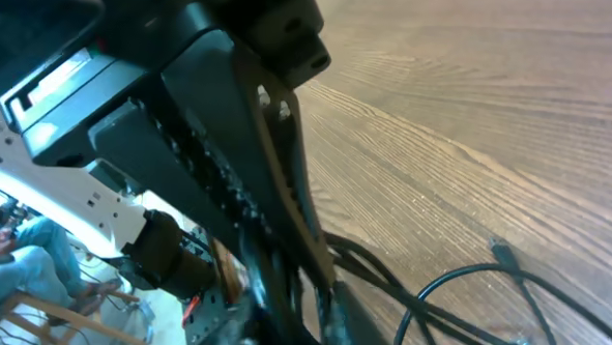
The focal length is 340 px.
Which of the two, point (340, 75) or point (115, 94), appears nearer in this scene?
point (115, 94)

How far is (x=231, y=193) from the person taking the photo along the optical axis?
103 millimetres

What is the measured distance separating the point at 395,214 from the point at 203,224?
338 mm

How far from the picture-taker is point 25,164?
0.313 m

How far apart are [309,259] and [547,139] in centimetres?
36.6

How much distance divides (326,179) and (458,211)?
8.45 inches

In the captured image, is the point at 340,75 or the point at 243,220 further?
the point at 340,75

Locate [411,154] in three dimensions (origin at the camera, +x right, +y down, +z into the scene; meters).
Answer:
(0.143, -0.024, 0.456)

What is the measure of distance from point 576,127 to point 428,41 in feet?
1.112

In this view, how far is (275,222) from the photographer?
0.099m

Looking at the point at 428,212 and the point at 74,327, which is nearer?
the point at 428,212

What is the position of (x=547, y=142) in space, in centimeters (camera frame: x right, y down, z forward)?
(25.7, -3.2, 35.3)

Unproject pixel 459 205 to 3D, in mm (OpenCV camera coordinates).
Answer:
(167, 36, 365)

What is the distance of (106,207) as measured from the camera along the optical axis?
37.1cm

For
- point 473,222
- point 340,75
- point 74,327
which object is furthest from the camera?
point 74,327

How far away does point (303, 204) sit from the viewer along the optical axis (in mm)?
118

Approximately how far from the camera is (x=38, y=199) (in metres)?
0.328

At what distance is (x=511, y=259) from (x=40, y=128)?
344 mm

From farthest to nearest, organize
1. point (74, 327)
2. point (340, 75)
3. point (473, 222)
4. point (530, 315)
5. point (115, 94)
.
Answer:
point (74, 327)
point (340, 75)
point (473, 222)
point (530, 315)
point (115, 94)

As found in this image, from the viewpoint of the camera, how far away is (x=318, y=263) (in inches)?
4.10

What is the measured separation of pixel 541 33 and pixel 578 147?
0.730 feet

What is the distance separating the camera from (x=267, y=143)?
9.5 cm

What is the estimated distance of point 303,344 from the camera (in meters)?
0.084
